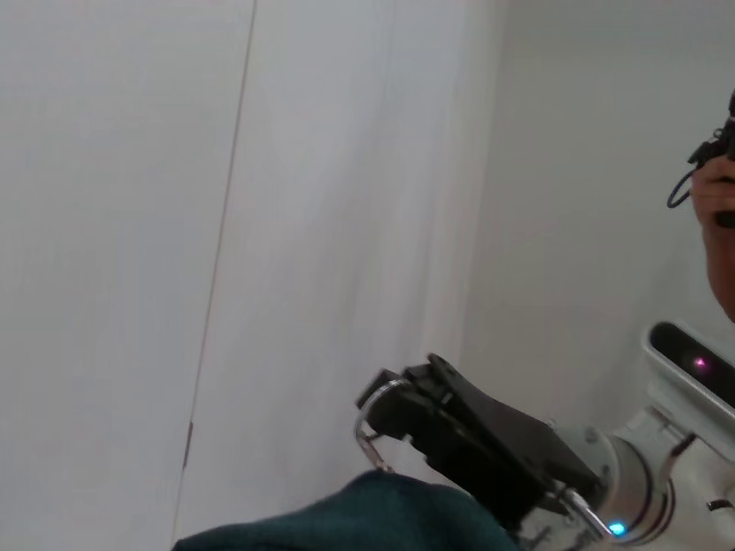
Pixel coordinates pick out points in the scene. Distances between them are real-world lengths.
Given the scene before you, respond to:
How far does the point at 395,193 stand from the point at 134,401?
24.20 inches

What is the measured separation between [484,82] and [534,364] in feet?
2.073

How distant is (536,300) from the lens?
61.65 inches

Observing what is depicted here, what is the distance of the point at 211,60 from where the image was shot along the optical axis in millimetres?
633

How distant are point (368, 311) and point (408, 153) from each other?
0.911 ft

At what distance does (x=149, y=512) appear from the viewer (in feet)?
2.025

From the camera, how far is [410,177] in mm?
1158

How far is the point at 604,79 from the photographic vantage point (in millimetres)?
1548

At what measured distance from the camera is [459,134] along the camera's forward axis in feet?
4.609

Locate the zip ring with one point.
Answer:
(366,439)

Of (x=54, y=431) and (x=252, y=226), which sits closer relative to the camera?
(x=54, y=431)

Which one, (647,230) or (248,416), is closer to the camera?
(248,416)

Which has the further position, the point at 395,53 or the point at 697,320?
the point at 697,320

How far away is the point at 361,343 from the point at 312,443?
7.01 inches

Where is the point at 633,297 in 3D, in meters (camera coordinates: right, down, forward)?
(0.577, 0.041, 1.487)

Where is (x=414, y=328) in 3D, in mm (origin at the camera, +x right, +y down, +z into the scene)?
(97, 90, 1253)

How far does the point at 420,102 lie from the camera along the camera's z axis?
1.165 meters

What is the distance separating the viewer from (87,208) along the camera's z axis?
0.514 m
